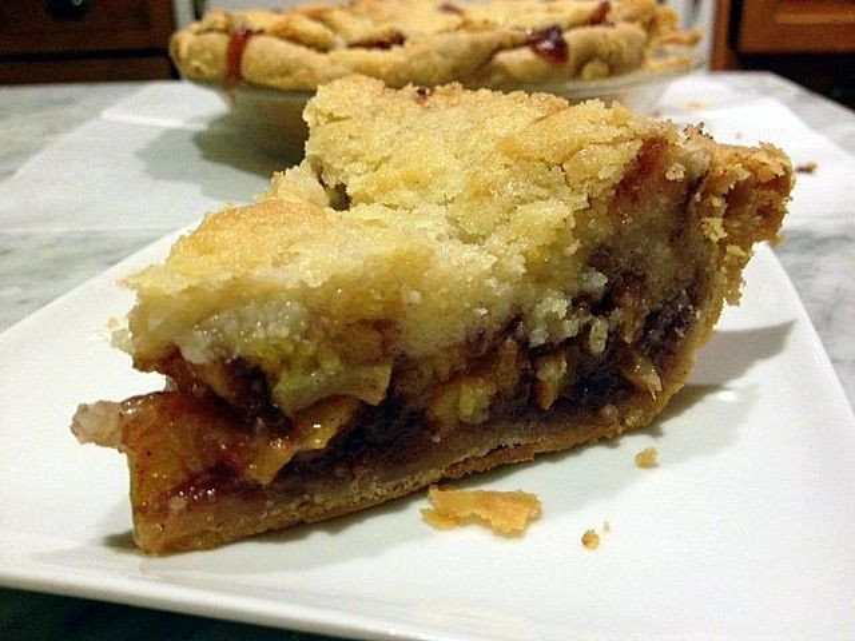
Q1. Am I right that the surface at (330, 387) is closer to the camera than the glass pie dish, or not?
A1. yes

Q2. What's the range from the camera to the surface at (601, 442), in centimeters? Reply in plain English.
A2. Somewhere near 37.1 cm.

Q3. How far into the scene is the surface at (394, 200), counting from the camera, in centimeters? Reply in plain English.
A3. 37.3 cm, roughly.

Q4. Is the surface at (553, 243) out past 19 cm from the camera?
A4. yes

